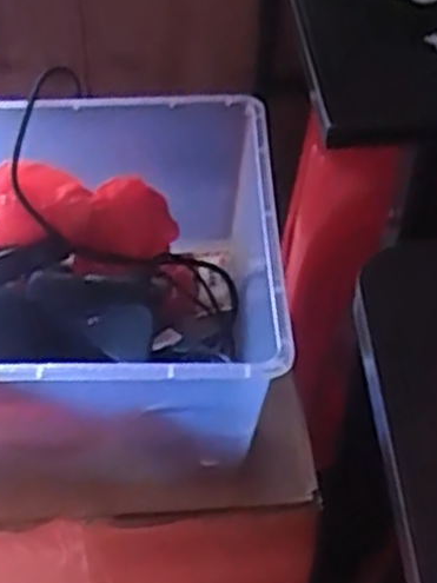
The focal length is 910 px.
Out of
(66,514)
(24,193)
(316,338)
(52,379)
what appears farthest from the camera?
(316,338)

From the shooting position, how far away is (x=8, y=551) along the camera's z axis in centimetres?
64.4

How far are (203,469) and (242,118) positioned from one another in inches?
11.52

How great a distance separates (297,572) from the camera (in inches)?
26.96

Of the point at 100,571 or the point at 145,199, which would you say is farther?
the point at 145,199

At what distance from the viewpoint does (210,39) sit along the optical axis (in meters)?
1.528

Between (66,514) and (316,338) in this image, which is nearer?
(66,514)

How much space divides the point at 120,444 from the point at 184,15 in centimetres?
106.9

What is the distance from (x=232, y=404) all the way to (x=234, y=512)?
105 millimetres

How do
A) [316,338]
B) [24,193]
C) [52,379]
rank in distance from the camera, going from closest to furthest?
[52,379] < [24,193] < [316,338]

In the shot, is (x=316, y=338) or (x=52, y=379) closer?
(x=52, y=379)

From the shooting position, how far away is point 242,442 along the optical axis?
61.4 cm

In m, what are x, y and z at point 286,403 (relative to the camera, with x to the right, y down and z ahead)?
(0.051, 0.084, 0.678)

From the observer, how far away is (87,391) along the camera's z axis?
0.540 meters

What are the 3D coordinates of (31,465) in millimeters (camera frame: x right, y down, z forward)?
(-131, 121, 623)

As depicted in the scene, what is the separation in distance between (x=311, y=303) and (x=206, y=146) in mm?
268

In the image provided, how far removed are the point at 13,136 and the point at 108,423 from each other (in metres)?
0.266

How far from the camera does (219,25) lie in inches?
59.00

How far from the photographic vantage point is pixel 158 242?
75.8 cm

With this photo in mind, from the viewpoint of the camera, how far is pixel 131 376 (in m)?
0.530

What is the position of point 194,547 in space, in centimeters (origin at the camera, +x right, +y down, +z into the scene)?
(-1.7, 18.6, 65.1)

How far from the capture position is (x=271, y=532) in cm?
64.8

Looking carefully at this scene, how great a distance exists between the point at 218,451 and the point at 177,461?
0.032m
